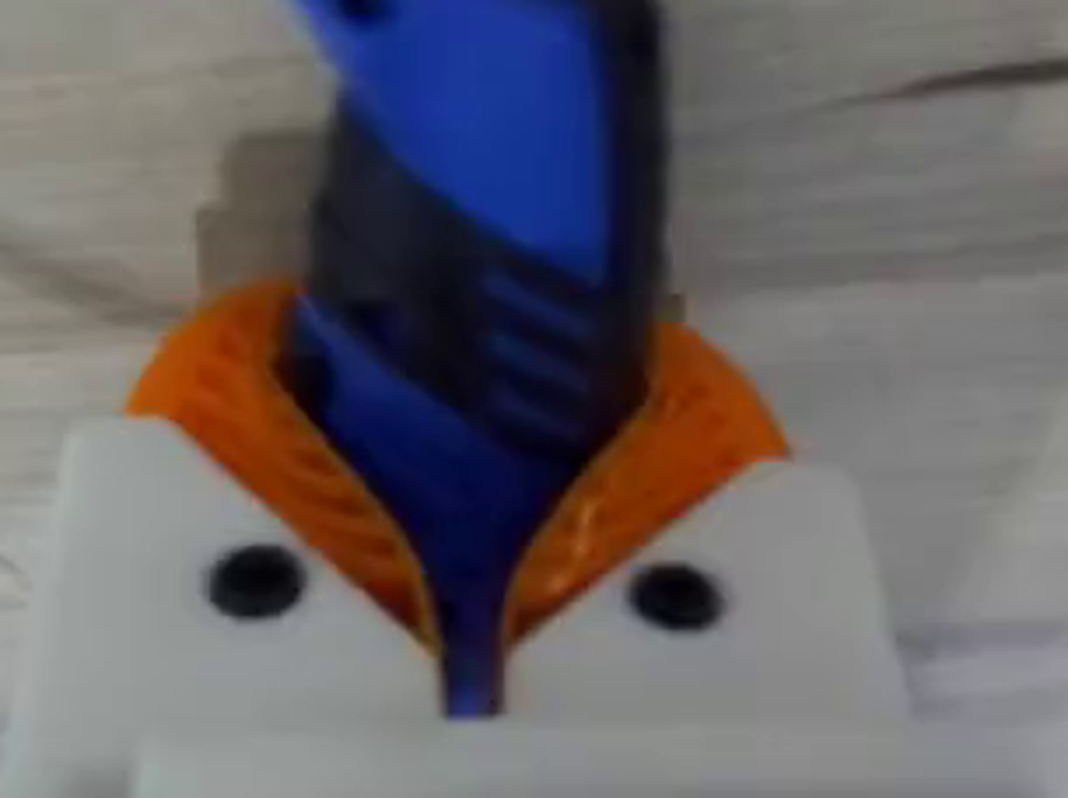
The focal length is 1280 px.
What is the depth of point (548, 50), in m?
0.164
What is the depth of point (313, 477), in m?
0.168
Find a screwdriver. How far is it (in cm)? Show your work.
Location: (474, 145)
Edge pixels: (298, 296), (658, 290)
Apparent span = sqrt((658 - 298)**2 + (296 - 290)**2) = 360 px
True span ~ 5.0 cm
Depth = focal length * true span / apparent span = 1280 * 5.0 / 360 = 17.8 cm
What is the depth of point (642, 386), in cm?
17.7
